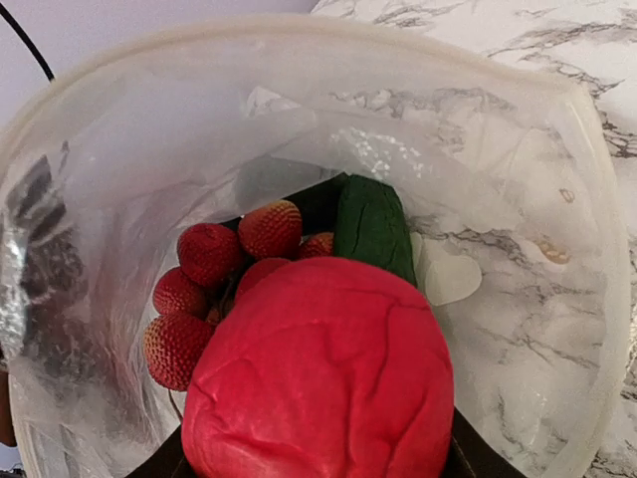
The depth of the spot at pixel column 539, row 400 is 10.6 cm.
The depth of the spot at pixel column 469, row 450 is 6.0 cm.
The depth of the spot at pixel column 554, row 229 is 13.0 cm.
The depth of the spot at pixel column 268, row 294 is 7.7 cm.
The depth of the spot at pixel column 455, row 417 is 7.2 cm.
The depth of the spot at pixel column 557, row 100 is 14.7 cm.
